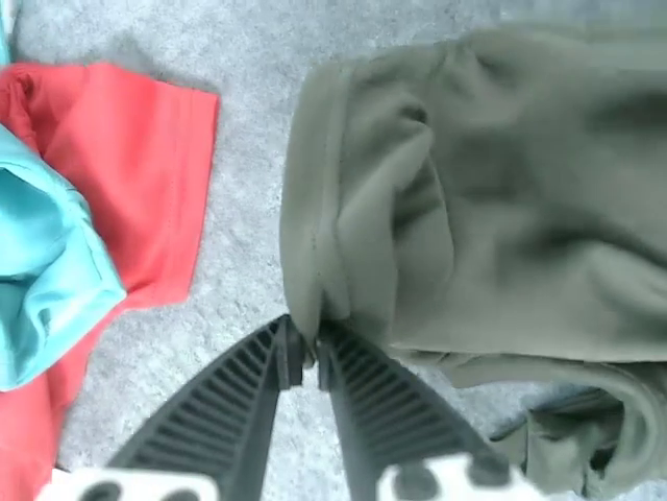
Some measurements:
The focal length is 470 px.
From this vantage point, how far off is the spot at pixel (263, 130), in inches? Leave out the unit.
9.1

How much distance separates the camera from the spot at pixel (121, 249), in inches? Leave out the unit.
8.8

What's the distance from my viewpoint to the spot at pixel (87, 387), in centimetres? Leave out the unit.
26.0

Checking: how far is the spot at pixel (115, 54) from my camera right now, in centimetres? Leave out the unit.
23.1

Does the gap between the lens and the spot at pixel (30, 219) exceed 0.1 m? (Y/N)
Y

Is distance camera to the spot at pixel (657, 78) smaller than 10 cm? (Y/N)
N

